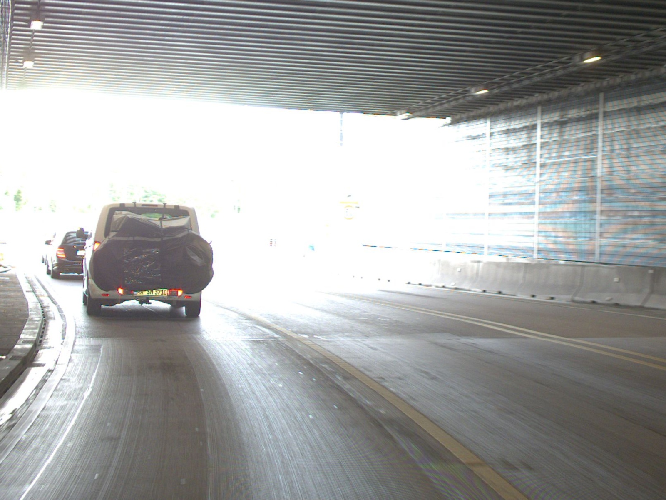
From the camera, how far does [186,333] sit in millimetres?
19135

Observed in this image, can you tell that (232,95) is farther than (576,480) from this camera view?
Yes

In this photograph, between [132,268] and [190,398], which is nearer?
[190,398]

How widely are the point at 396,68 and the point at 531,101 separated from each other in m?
7.49

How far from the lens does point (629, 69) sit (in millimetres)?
31850

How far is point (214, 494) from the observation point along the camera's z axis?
8.05 meters

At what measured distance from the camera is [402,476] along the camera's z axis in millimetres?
8596

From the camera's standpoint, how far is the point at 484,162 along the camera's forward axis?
43.0 m

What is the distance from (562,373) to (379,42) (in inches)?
608

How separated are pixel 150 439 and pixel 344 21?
55.1ft

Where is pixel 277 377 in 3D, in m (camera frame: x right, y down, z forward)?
(-0.55, 1.26, 14.20)

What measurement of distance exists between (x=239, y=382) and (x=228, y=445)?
160 inches

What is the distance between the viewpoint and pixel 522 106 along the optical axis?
40.2 metres

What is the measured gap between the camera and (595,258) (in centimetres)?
3446

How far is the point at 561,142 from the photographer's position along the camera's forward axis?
3693 cm

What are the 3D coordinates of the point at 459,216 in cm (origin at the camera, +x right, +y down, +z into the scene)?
(402, -105, 4538)

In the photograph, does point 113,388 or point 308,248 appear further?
point 308,248

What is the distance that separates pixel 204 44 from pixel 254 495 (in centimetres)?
2300

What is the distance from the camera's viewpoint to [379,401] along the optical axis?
40.1ft

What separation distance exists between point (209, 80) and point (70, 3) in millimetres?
12316

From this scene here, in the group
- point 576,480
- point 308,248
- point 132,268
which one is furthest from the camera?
point 308,248

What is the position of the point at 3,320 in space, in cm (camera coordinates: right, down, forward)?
(-466, 99, 2019)

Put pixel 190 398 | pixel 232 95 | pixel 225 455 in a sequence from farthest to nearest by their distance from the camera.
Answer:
pixel 232 95 → pixel 190 398 → pixel 225 455
